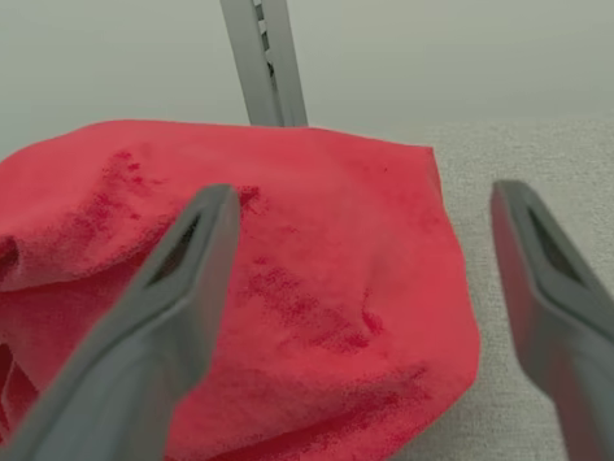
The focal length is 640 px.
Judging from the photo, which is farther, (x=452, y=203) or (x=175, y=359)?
(x=452, y=203)

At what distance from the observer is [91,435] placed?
0.229 ft

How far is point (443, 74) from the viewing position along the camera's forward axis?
0.75m

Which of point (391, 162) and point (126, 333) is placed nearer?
point (126, 333)

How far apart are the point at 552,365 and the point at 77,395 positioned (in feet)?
0.19

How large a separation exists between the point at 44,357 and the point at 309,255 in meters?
0.09

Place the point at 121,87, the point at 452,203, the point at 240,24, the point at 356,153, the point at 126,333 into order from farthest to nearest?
the point at 121,87, the point at 240,24, the point at 452,203, the point at 356,153, the point at 126,333

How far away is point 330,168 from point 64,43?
0.67 meters

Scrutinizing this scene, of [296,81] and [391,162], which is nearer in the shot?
[391,162]

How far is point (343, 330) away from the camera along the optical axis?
8.54 inches

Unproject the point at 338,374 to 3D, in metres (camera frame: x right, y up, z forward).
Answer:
(0.011, -0.046, 0.214)

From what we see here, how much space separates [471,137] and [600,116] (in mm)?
96

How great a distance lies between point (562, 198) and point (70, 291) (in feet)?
0.90

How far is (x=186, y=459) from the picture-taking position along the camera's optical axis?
9.04 inches

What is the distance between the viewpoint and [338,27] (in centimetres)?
73.6

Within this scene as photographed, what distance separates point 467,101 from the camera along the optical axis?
2.504ft

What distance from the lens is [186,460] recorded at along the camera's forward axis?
23.1 cm

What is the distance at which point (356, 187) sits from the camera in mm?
250

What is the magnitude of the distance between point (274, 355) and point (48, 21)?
71.8cm

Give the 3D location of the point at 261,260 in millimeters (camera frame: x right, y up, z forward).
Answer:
(-14, -9, 212)

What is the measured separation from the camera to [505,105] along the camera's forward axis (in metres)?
0.76

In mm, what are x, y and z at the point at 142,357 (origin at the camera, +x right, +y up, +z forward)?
(-19, -15, 80)

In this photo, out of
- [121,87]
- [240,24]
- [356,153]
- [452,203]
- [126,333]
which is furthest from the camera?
[121,87]
